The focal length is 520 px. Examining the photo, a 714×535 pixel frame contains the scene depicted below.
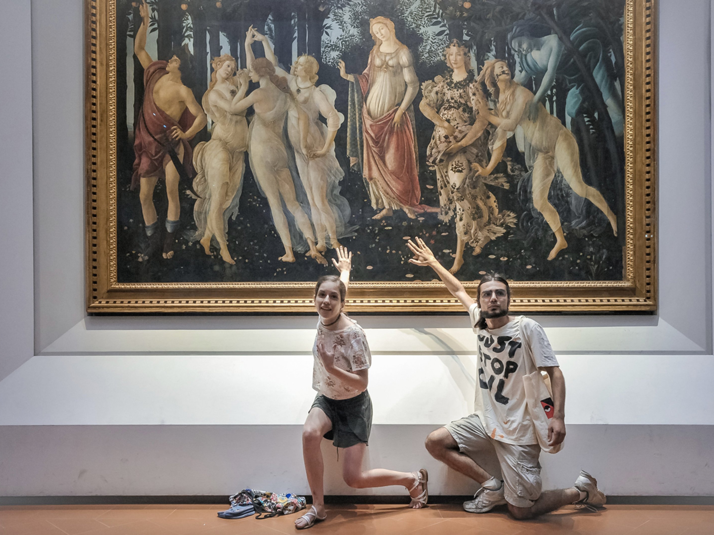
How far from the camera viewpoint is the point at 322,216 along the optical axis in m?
4.07

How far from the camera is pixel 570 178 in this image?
3.99m

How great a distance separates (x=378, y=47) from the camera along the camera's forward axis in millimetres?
4041

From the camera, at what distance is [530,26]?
13.1ft

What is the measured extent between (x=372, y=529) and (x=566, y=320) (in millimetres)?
2079

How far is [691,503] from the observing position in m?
3.48

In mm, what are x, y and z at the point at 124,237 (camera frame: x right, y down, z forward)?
(-1809, -237, 4091)

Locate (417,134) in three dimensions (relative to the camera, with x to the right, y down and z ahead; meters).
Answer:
(0.47, -1.03, 4.05)

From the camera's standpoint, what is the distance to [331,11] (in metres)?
4.05

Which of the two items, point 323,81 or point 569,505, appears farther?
point 323,81

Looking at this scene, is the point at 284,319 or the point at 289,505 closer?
the point at 289,505

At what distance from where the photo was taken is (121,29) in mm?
4091

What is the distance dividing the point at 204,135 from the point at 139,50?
82 cm

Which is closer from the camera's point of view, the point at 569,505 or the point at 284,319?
the point at 569,505

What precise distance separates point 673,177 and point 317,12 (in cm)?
300

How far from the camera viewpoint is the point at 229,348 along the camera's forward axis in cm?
401

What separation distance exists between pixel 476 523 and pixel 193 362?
2275mm

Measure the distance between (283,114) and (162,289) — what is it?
1652 mm

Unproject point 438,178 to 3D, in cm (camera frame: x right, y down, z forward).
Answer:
(63, -69, 404)

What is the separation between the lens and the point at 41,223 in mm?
4072

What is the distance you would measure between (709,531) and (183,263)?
12.9 ft
